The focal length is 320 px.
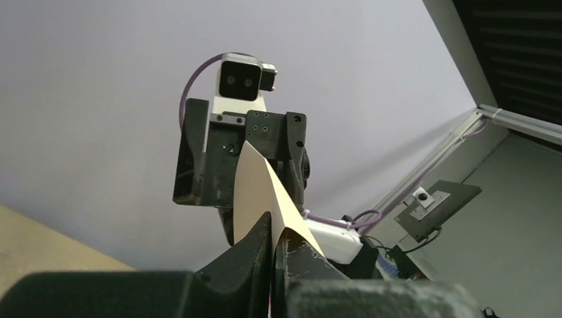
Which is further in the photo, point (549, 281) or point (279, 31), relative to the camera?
point (549, 281)

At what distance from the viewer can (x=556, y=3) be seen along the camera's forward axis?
77.18 inches

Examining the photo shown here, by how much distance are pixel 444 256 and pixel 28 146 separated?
321.7 centimetres

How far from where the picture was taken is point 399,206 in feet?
3.412

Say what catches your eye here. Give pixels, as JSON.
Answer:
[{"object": "sheet", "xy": [261, 189]}]

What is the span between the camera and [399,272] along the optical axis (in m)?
3.023

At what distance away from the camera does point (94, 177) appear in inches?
27.04

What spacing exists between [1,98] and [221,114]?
53.0 cm

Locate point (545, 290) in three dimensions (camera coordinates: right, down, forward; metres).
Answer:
(2.158, 1.074, 2.431)

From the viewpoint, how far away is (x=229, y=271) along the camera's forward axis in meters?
0.077

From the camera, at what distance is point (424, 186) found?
1.042 meters

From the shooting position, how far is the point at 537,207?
276.5 cm

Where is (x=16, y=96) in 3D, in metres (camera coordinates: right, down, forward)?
(-0.490, -0.115, 0.600)

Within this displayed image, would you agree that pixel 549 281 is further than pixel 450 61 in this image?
Yes

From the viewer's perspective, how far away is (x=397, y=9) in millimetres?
710

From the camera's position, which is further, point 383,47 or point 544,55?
point 544,55

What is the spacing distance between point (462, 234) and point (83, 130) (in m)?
3.241

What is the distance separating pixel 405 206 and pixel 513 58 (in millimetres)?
2575
